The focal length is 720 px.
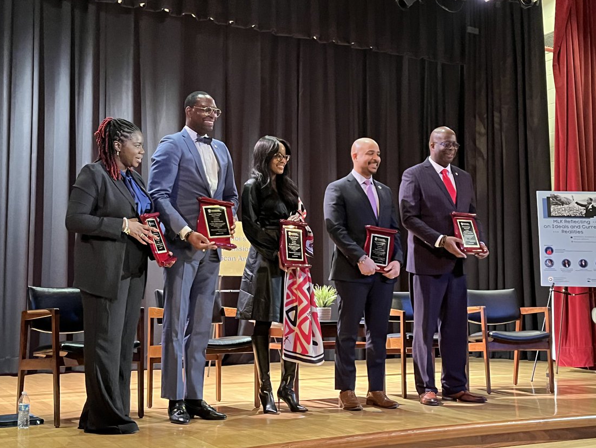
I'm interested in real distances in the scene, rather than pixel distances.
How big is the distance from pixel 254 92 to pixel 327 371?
318 cm

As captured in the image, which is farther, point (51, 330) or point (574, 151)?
point (574, 151)

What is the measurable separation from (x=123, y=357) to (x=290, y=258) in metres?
1.01

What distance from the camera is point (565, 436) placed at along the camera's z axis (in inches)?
143

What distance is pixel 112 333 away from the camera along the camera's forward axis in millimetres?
3283

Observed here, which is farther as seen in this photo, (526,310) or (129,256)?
(526,310)

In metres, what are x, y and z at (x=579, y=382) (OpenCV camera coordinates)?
(2.18, 1.23, 5.56)

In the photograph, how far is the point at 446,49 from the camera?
8767 millimetres

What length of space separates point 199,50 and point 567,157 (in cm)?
389

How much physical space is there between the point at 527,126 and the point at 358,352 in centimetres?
315

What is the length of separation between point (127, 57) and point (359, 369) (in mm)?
3872

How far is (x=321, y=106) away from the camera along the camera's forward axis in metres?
8.31

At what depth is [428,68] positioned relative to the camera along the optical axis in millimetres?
8990

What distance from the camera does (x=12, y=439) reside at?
3242 mm

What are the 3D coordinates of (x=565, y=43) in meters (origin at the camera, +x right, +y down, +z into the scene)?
(2.59, -1.75, 6.99)

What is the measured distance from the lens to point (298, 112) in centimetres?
824

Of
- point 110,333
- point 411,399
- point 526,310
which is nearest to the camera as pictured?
point 110,333

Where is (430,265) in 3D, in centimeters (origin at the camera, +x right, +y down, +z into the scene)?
(79, 24, 426)

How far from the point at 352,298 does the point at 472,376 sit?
8.55ft

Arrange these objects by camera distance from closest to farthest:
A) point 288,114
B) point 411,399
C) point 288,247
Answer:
1. point 288,247
2. point 411,399
3. point 288,114

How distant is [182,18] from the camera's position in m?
7.53

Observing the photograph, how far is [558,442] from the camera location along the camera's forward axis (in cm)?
356

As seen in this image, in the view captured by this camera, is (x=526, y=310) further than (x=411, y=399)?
Yes
